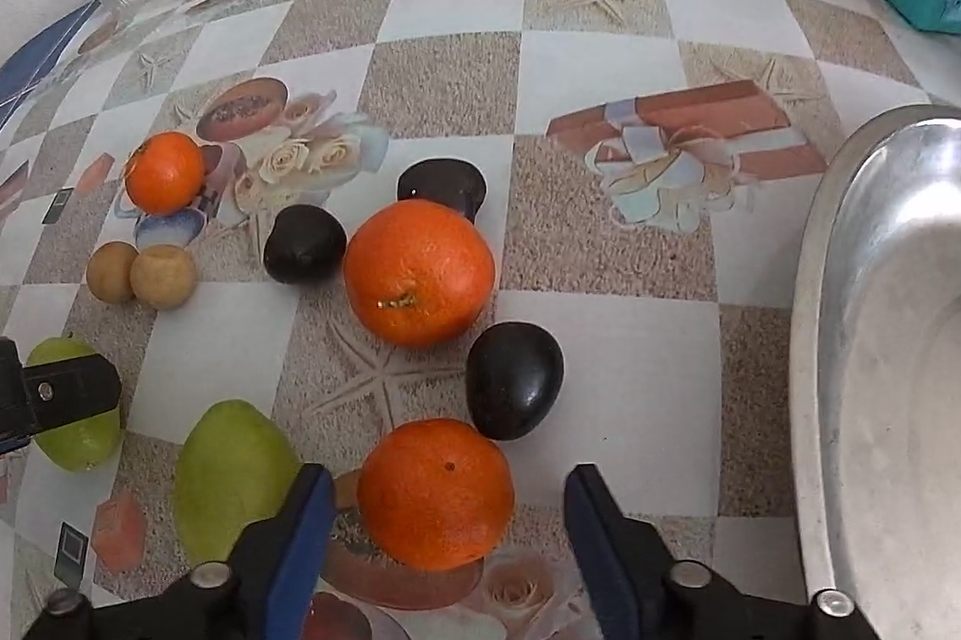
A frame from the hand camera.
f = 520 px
The width across the orange near [435, 488] works out to 0.04 meters.
The image puts the orange near [435, 488] at a depth of 0.11 meters.
